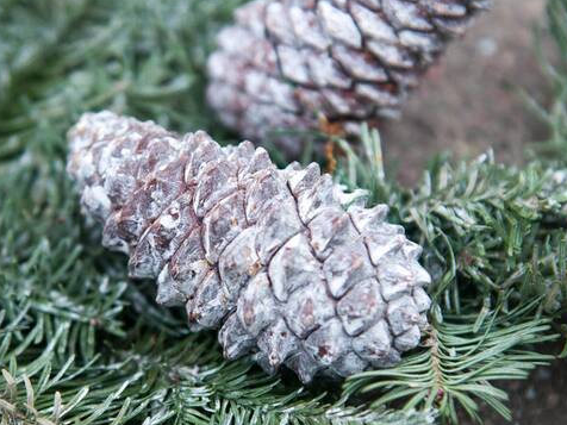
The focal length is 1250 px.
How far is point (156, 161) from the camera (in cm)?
30.5
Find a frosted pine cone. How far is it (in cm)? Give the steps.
Pixel: (254, 248)
Edges: (70, 144), (418, 337)
Apparent span = sqrt((418 - 70)^2 + (337 - 144)^2) = 398 px
Physical span: about 9.3 cm
Distance = focal length * physical span / apparent span = 1250 * 9.3 / 398 = 29.2 cm
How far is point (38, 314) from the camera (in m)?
0.32
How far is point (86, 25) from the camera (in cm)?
39.4
